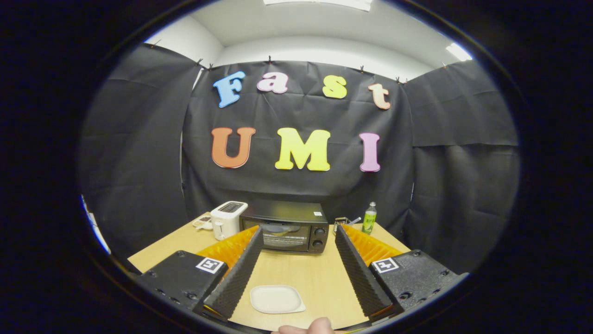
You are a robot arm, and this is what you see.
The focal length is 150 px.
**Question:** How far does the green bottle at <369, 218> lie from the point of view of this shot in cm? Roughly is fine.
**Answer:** 68 cm.

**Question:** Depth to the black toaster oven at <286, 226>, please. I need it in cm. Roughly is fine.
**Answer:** 50 cm.

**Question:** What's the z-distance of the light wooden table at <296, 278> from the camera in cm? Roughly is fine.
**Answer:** 39 cm.

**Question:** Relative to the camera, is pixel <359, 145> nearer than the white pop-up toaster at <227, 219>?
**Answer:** No.

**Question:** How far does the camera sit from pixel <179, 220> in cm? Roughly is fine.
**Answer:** 81 cm.

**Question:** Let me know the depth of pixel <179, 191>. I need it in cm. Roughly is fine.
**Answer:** 84 cm.

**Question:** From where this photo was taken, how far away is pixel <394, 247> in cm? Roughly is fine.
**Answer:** 53 cm.

